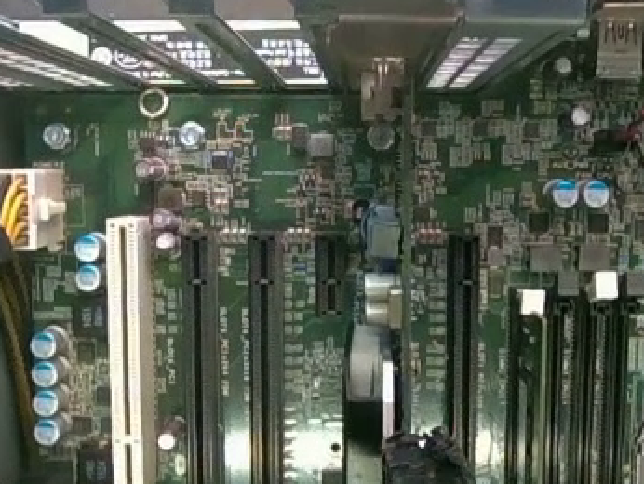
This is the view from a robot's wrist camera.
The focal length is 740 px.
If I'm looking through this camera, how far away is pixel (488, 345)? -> 0.229 m
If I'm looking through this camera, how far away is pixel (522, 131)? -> 0.223 m
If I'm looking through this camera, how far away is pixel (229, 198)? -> 0.231 m
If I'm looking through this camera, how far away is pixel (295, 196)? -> 0.229 m
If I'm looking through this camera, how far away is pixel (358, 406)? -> 0.161 m
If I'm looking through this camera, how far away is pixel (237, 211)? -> 0.231 m
